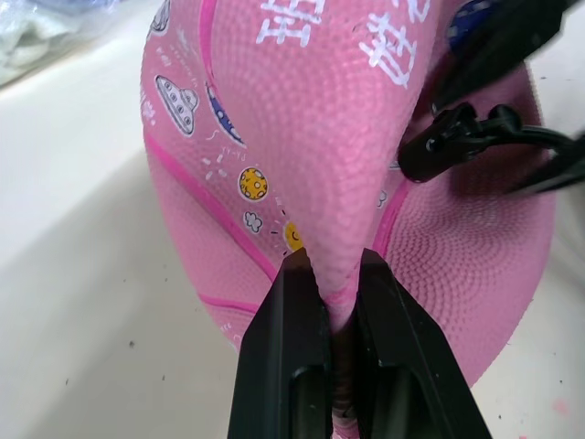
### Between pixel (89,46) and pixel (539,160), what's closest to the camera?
pixel (539,160)

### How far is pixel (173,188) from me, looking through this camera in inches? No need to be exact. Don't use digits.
six inches

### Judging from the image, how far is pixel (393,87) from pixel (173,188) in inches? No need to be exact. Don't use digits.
four inches

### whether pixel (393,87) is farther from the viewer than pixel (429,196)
no

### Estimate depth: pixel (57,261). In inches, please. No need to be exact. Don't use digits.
nine inches

